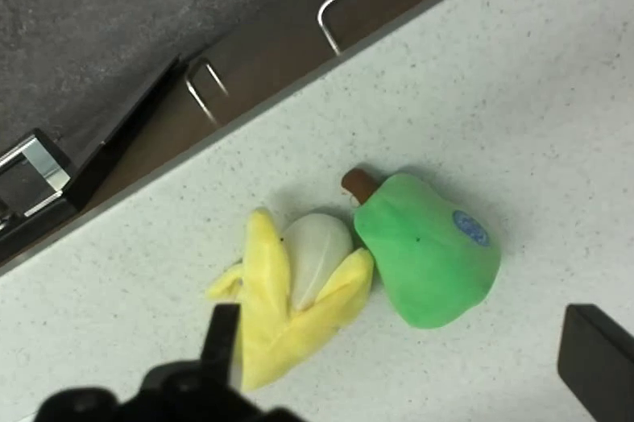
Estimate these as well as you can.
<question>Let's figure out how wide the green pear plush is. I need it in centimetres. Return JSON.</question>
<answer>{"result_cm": 5.5}</answer>
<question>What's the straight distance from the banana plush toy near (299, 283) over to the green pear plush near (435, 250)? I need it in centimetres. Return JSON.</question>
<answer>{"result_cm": 7.4}</answer>
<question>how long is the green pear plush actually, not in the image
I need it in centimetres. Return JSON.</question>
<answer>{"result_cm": 8.2}</answer>
